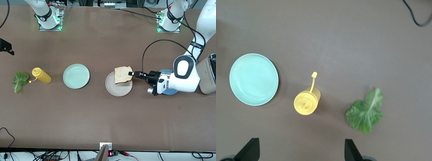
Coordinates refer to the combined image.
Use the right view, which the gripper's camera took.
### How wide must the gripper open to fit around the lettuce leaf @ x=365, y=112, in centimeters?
10.6 centimeters

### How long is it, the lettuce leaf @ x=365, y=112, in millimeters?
162 millimeters

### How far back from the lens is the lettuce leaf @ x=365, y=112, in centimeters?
51.0 centimeters

